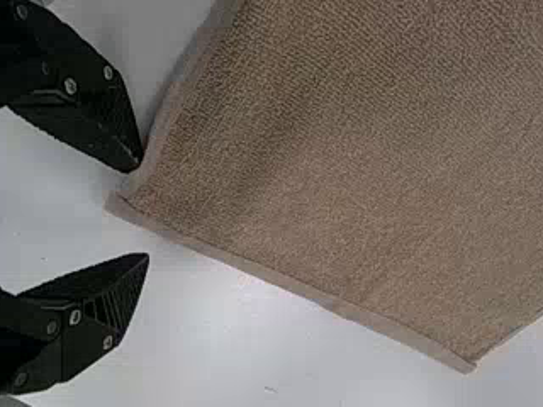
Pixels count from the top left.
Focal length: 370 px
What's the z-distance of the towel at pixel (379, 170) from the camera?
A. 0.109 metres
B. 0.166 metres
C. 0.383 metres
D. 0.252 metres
D
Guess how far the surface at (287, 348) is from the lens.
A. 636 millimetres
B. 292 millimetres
B
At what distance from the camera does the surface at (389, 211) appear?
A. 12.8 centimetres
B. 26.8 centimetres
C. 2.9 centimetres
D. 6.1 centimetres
B
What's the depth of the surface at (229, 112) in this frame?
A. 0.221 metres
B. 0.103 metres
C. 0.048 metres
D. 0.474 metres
A
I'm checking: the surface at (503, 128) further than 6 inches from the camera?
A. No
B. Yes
B
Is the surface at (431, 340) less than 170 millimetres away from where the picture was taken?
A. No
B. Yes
A
